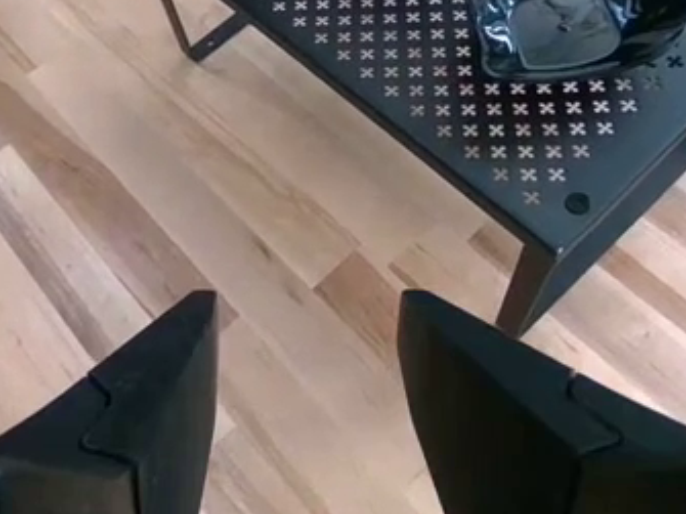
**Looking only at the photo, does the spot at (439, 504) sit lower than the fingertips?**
Yes

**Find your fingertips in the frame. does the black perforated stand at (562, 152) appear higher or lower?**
Higher

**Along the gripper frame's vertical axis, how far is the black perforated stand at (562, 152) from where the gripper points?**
25 mm down

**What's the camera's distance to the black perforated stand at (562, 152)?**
284 mm

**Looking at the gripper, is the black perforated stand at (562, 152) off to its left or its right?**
Right

